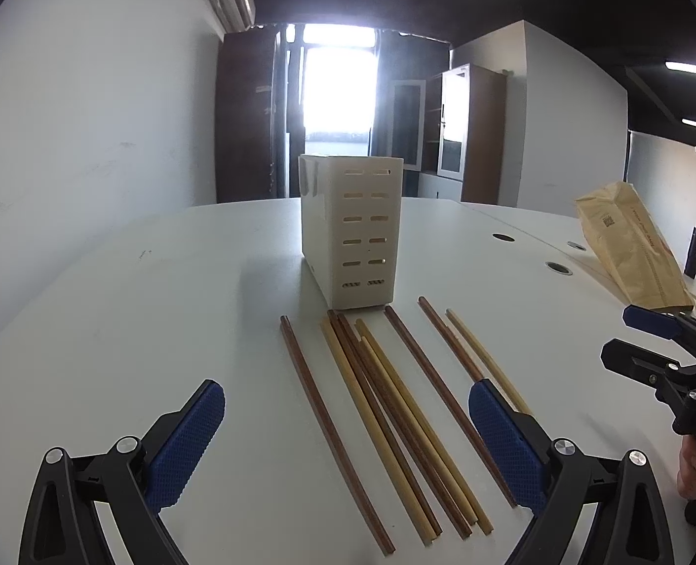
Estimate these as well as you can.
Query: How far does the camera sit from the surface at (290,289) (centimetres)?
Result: approx. 38.4cm
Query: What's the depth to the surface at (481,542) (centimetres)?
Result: approx. 11.0cm
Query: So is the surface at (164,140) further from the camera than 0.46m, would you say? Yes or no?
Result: yes
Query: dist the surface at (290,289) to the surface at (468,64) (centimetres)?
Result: approx. 250.8cm
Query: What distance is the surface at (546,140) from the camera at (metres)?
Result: approx. 1.873m
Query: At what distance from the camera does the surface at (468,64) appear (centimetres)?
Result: approx. 182.8cm
